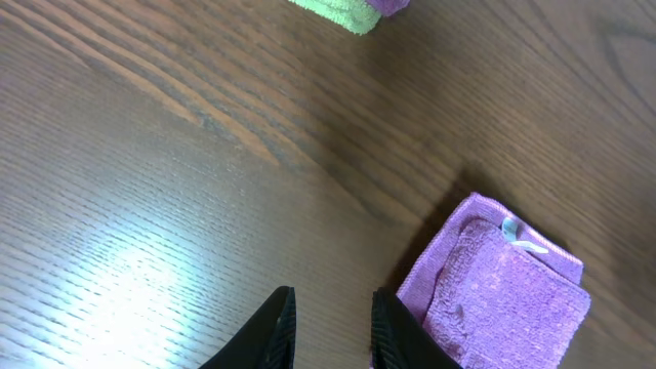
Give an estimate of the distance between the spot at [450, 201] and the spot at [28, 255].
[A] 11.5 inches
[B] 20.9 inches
A

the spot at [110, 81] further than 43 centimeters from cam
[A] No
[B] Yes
A

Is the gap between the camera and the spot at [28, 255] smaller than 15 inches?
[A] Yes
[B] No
A

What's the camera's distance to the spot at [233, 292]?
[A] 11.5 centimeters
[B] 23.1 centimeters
B

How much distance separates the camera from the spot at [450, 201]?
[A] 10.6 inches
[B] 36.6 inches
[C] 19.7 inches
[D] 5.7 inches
A

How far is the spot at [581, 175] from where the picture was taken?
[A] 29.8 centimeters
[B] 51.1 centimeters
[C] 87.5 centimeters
A

